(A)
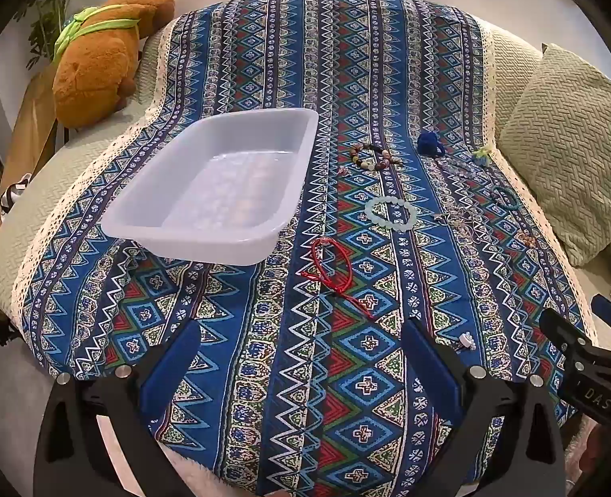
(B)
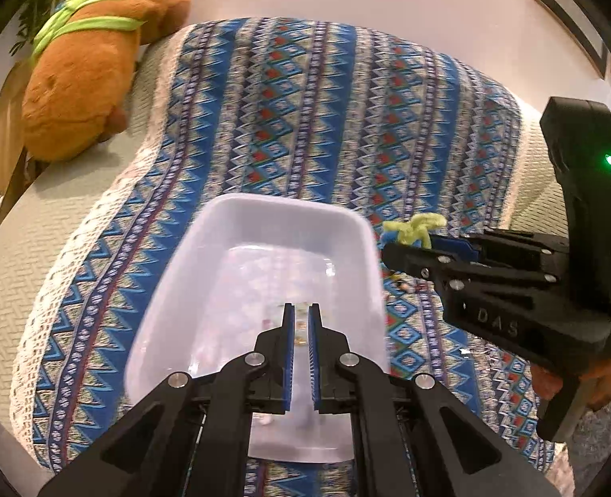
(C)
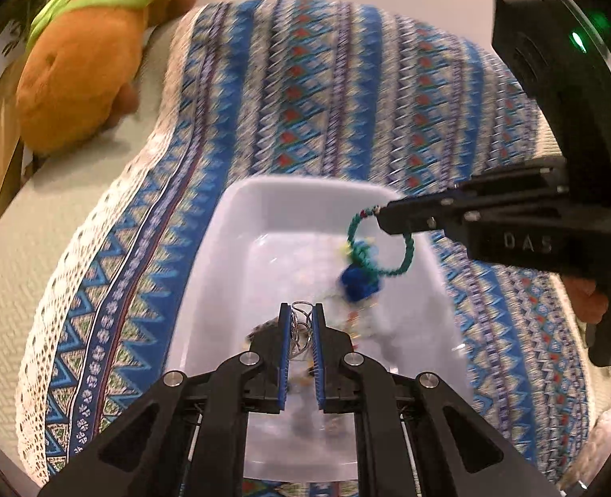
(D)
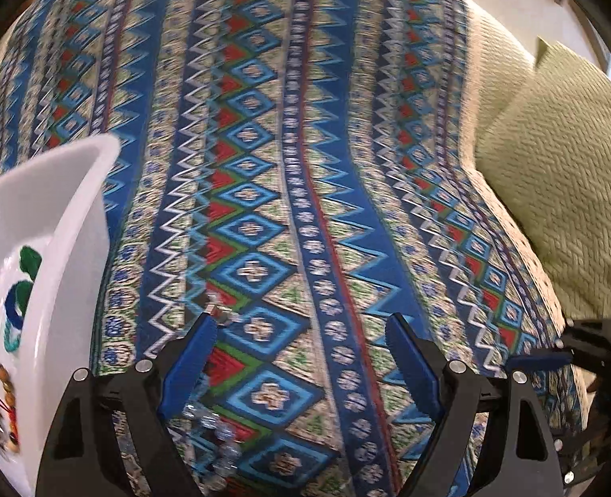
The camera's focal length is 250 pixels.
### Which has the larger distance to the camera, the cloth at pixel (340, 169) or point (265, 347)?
the cloth at pixel (340, 169)

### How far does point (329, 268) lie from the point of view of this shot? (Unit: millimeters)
about 160 millimetres

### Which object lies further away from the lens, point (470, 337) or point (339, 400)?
point (470, 337)

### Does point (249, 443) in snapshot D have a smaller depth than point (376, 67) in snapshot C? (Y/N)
Y

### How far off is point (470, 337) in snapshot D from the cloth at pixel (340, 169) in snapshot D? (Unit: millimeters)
about 188 millimetres

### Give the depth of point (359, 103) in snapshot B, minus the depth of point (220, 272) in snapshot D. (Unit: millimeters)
207 millimetres

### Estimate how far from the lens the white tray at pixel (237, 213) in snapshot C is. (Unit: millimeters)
about 267 millimetres

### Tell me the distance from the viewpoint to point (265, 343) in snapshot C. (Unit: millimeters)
about 87 millimetres

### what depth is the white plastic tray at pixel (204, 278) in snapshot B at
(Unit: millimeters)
about 269 millimetres

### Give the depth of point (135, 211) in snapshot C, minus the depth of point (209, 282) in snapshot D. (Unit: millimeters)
101 millimetres

